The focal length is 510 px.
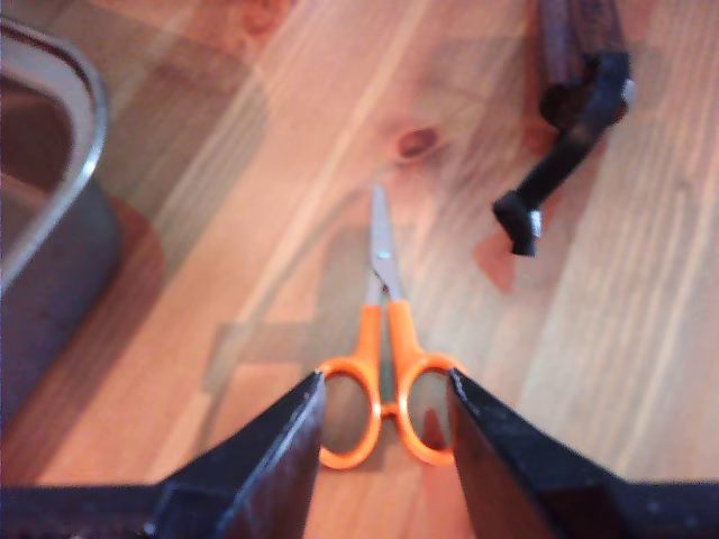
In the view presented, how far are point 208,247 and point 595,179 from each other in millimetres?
144

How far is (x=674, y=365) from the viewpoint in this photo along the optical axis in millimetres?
163

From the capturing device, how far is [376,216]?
0.607 feet

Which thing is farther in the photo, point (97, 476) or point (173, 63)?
point (173, 63)

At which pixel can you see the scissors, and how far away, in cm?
(389, 371), 16.6 cm

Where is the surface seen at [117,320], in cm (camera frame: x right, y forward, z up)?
(-8.8, 17.6, -1.4)

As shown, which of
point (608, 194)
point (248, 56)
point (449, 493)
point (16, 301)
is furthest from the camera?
point (248, 56)

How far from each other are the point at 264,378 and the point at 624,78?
14.1 centimetres

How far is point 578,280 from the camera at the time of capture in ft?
0.571

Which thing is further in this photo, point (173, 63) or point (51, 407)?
point (173, 63)

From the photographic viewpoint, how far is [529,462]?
85 mm

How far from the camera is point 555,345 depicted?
16.6 cm

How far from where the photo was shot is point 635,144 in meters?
0.192

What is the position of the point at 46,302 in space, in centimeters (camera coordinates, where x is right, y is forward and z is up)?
(-9.2, 14.5, -0.6)

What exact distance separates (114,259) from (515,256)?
13.9cm

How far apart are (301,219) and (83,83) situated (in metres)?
0.078

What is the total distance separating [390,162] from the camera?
19.4 cm

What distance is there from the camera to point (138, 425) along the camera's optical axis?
16.3 cm
